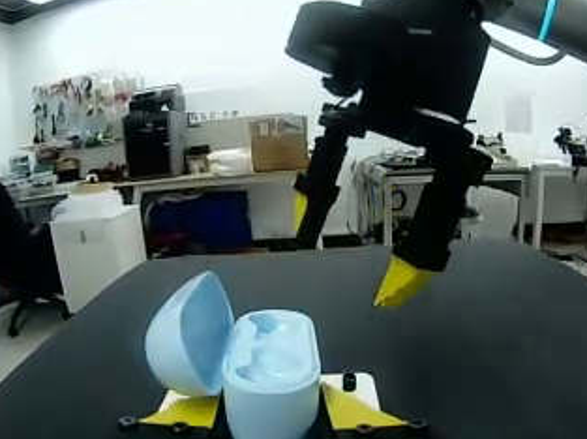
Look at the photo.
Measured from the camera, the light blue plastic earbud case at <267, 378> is 9.5 cm away.
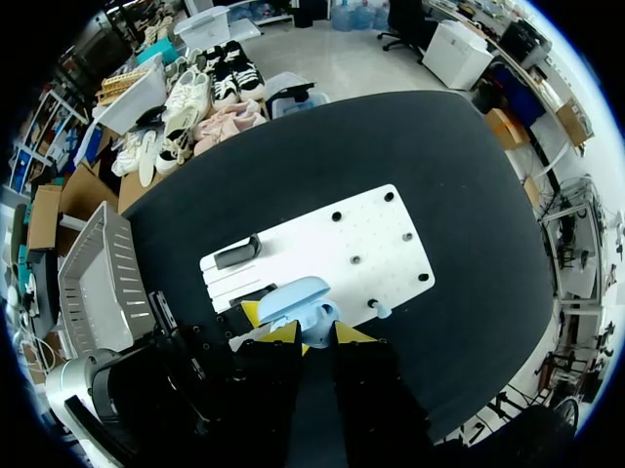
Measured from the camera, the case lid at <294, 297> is 11.3 cm away.
